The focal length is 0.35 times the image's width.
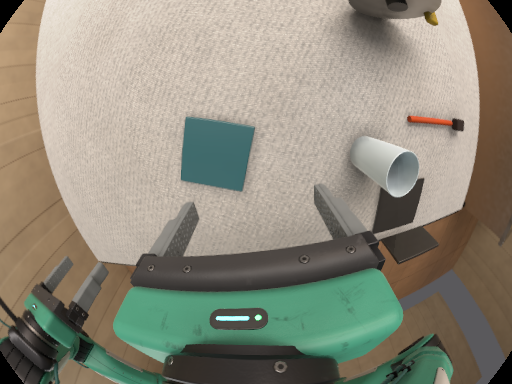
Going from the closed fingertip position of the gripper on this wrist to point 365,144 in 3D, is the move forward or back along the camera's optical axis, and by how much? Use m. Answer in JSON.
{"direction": "forward", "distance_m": 0.113}

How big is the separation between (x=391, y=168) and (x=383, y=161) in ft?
0.285

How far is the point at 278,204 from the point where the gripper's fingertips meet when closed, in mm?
221

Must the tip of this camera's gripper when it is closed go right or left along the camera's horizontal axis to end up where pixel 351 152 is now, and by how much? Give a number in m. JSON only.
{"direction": "right", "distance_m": 0.191}

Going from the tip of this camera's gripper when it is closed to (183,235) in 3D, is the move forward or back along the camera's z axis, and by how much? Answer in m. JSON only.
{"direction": "back", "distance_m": 0.032}

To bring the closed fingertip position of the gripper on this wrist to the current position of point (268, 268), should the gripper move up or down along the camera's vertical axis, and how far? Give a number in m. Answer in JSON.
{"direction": "down", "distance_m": 0.020}

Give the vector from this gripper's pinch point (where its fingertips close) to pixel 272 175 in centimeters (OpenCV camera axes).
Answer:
(3.4, -4.2, 18.7)

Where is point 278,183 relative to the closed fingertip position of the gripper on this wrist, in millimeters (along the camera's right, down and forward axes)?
(47, -27, 194)

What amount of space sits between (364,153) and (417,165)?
0.098m

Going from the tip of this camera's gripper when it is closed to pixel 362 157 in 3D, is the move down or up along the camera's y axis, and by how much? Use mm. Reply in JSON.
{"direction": "up", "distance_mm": 71}

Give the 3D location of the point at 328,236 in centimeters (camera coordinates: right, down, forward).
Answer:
(18.2, 11.1, 42.1)

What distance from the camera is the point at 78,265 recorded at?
1.090m

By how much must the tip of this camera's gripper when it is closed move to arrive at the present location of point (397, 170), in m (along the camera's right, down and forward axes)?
(0.259, -0.049, 0.094)

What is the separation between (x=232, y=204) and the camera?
1.246ft

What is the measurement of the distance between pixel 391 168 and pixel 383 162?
0.287 ft

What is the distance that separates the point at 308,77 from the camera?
0.880ft

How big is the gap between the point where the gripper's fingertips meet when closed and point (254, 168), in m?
0.189

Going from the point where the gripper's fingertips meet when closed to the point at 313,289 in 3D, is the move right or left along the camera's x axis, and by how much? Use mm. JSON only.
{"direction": "right", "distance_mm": 22}

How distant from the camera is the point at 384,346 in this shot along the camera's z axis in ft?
7.406

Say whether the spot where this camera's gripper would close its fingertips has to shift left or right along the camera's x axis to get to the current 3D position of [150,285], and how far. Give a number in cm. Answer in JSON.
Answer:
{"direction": "left", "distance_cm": 4.4}
